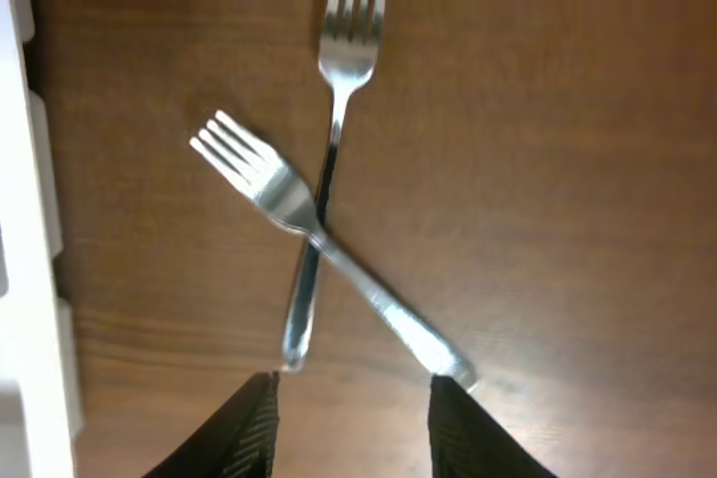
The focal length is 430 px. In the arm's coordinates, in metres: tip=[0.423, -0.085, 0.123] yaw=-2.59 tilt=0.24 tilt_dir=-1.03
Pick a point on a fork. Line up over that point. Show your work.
Fork: at (243, 158)
Spot straight below the gripper: (348, 256)
Offset right in the picture: about -0.053 m
Offset up in the picture: about 0.050 m
Picture right, in the arm's axes = (cos(yaw), sin(yaw)) = (cos(-2.59), sin(-2.59)) = (-0.852, -0.524)
Picture up, in the arm's axes = (-sin(yaw), cos(yaw)) = (0.524, -0.852)
Move = offset right * picture right + offset up * picture up = -0.053 * (-0.852, -0.524) + 0.050 * (0.524, -0.852) = (0.071, -0.015) m
New position = tip + move = (0.423, -0.085) + (0.071, -0.015) = (0.494, -0.100) m
Length of the move = sqrt(0.071^2 + (-0.015)^2) = 0.073 m
Lined up to begin with (within 0.02 m)? 0.073 >= 0.02, so no
